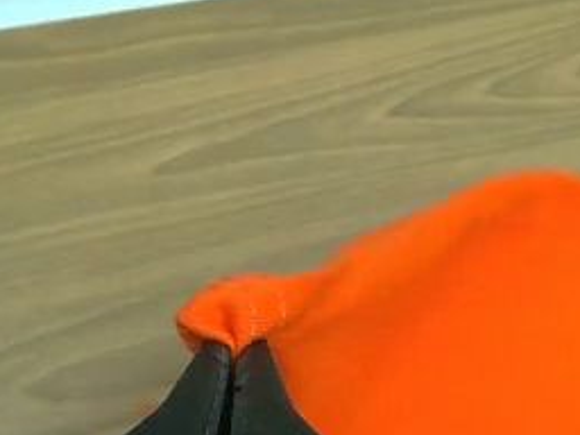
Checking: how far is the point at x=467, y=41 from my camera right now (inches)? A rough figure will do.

Close to 15 in.

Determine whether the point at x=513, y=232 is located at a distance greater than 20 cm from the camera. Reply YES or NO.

YES

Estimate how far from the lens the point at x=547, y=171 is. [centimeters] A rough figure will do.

Estimated at 36 cm.

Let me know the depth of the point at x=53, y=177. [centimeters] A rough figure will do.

It's roughly 32 cm from the lens.

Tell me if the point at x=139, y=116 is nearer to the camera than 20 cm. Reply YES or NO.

NO

